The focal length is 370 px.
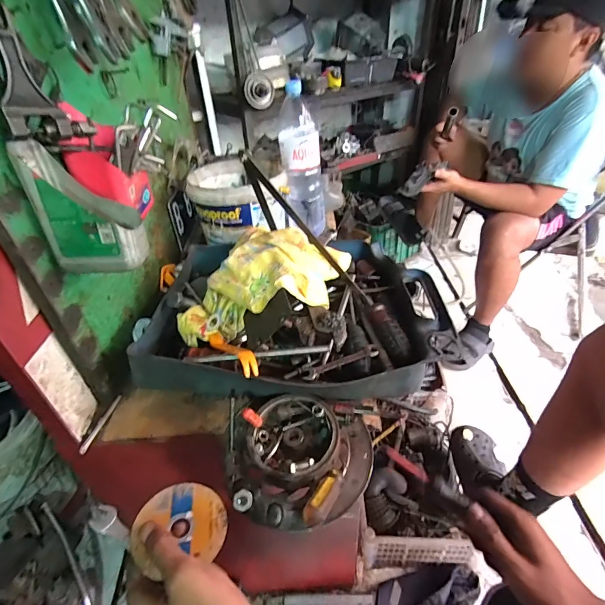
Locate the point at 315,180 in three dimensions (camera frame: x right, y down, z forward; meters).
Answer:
(0.032, -0.287, 0.860)

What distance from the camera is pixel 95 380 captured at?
49.5 cm

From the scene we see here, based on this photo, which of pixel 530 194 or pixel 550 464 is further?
pixel 530 194

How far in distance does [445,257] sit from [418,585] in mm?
1734

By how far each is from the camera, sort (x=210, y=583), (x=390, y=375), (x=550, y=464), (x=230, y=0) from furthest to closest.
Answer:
(x=230, y=0) > (x=550, y=464) > (x=390, y=375) > (x=210, y=583)

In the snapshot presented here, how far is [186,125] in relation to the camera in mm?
969

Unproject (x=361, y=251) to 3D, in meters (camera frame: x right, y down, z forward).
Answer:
(0.118, -0.102, 0.730)

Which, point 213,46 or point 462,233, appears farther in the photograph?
point 462,233

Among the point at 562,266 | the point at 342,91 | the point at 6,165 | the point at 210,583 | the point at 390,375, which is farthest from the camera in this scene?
the point at 562,266

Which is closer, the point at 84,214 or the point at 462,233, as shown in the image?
the point at 84,214

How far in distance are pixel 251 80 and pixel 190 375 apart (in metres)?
1.12

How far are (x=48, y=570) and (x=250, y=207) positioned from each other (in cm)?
92.2

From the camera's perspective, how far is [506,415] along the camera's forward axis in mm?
1245

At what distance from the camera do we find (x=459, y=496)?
15.72 inches

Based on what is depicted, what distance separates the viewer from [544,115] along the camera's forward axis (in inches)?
44.96

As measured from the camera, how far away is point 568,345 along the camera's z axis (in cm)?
160.5

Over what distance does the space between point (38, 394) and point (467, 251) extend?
92.26 inches

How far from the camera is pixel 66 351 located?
1.507 ft

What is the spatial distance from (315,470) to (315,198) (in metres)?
0.65

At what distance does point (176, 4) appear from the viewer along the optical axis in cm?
90.2

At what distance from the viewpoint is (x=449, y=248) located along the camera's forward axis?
227.8cm

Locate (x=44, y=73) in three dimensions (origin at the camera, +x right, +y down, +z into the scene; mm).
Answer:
(-301, -268, 428)

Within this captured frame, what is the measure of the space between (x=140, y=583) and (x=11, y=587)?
0.78 m
